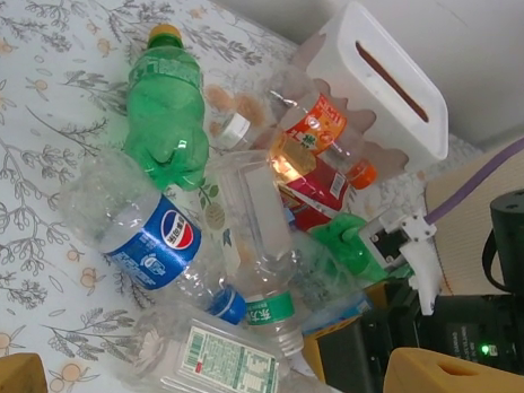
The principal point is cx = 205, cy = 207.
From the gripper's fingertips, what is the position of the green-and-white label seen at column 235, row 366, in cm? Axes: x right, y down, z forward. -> (1.7, 6.6, 18.8)
